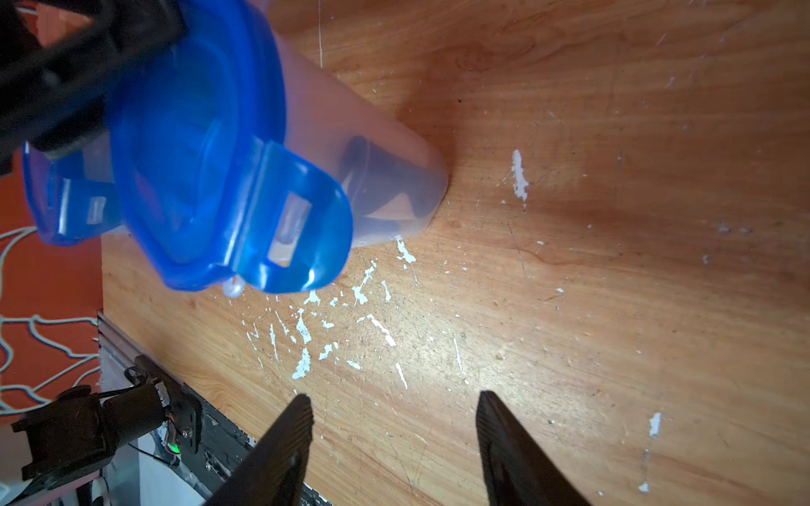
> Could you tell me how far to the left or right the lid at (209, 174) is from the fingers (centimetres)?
5.2 centimetres to the left.
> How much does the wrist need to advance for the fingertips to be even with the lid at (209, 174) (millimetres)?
14 millimetres.
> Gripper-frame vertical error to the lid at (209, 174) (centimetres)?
7.0 centimetres up.
